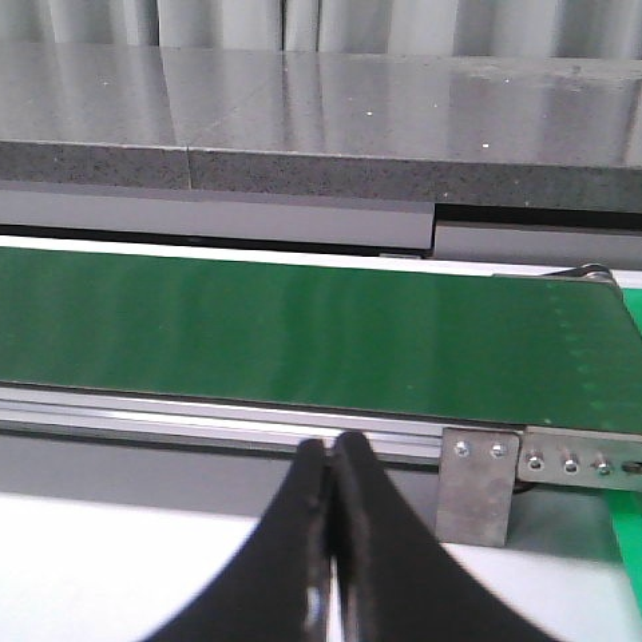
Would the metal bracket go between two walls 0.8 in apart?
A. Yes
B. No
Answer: B.
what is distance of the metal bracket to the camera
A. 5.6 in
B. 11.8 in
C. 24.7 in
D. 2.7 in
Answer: B.
